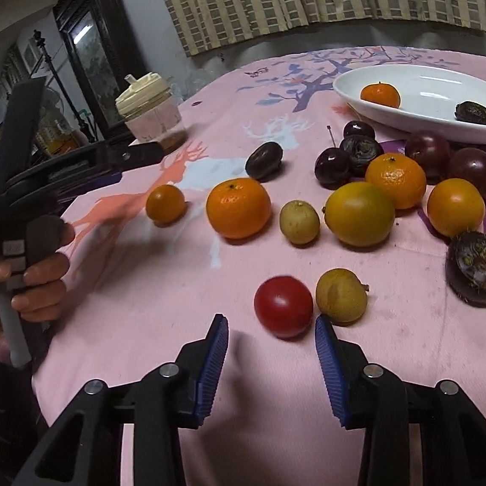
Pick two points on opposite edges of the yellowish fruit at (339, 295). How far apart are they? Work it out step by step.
Real size ≈ 2.7 cm
Edges: (320, 277), (362, 316)
Size in pixels = √((362 - 320)² + (316 - 277)²) = 57 px
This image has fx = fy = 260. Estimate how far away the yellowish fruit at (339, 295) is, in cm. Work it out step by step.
Distance from the camera = focal length × real size / size in pixels = 260 × 2.7 / 57 = 12.3 cm
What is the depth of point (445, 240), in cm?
13.8
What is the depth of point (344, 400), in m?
0.06
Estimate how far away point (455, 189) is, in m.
0.12
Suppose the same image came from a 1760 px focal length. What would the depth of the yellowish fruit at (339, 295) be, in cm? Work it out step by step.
Distance from the camera = focal length × real size / size in pixels = 1760 × 2.7 / 57 = 83.4 cm
